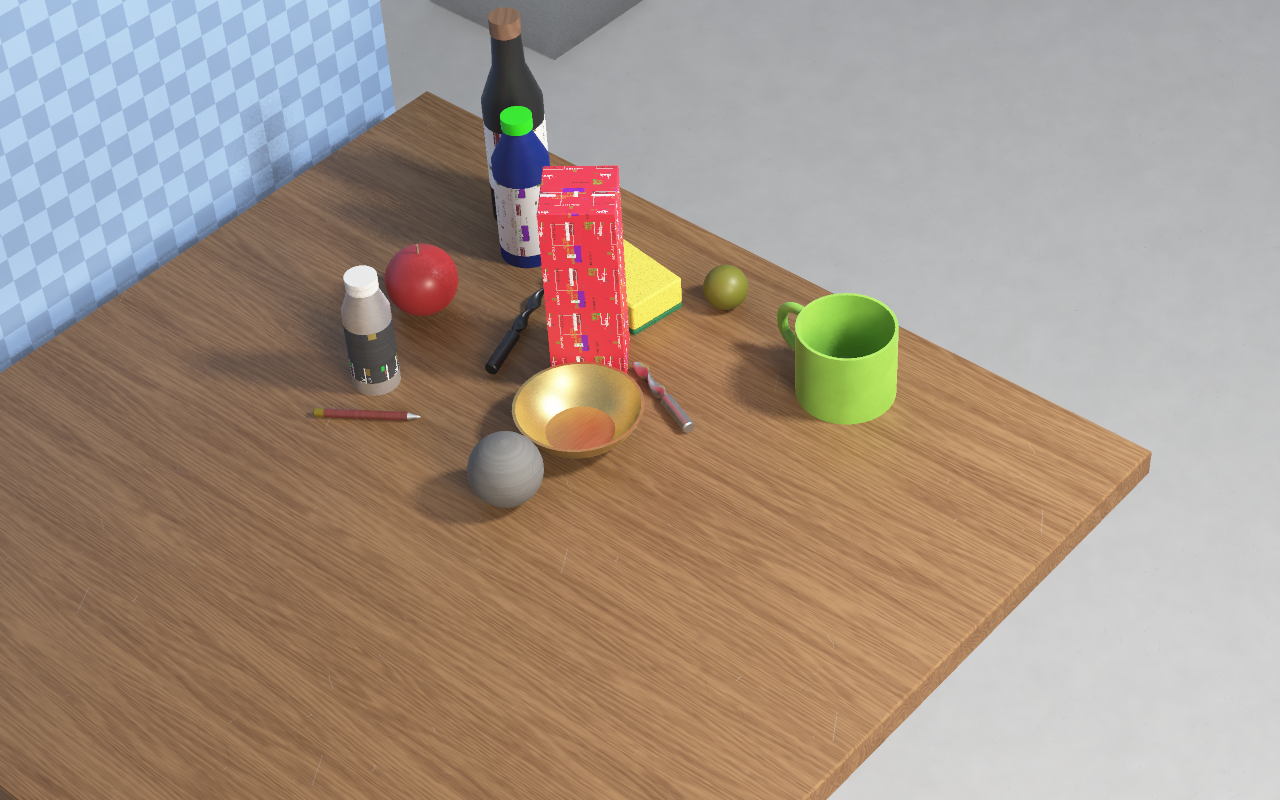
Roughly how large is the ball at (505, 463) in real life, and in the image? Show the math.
Physical span ~ 6.5 cm
Endpoints: (505, 431), (505, 507)
Span in pixels = 507 - 431 = 76 px
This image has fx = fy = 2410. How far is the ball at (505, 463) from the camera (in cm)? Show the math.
Depth = focal length * physical span / span in pixels = 2410 * 6.5 / 76 = 206.1 cm
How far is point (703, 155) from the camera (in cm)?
399.4
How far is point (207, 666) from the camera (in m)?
1.985
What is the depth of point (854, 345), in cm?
221.6
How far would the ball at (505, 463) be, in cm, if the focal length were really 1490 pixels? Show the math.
Depth = focal length * physical span / span in pixels = 1490 * 6.5 / 76 = 127.4 cm
